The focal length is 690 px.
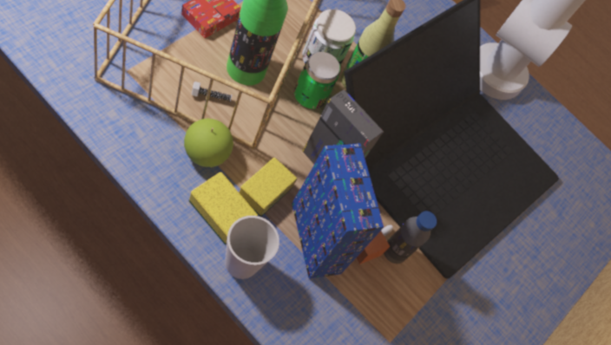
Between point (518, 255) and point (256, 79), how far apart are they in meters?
0.589

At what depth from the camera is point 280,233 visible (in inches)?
46.10

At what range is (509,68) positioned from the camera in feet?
4.545

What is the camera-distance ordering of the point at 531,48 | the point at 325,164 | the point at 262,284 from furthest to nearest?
the point at 531,48 → the point at 262,284 → the point at 325,164

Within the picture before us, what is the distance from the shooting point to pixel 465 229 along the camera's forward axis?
4.117 feet

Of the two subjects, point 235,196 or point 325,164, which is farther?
point 235,196

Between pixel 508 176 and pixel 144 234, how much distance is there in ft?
3.391

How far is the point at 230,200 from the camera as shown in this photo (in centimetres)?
113.3

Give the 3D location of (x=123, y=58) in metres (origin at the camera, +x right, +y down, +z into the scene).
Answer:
(-0.297, -0.187, 1.129)

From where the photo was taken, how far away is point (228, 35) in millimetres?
1333

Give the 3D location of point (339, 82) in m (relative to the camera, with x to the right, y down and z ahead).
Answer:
(0.067, -0.177, 1.350)

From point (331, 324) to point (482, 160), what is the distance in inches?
18.14

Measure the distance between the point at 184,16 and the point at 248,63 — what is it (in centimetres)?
19.0

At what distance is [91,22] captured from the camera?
1268 millimetres

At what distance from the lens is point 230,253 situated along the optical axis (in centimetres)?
103.5

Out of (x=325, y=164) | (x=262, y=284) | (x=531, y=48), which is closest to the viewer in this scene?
(x=325, y=164)

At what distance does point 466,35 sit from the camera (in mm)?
1307

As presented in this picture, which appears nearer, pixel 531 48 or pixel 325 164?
pixel 325 164

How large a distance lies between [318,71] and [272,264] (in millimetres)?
351

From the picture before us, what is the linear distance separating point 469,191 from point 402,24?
40.4 centimetres

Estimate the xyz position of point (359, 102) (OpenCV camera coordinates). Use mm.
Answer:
(92, -119, 1166)

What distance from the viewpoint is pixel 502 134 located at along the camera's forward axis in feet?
4.527
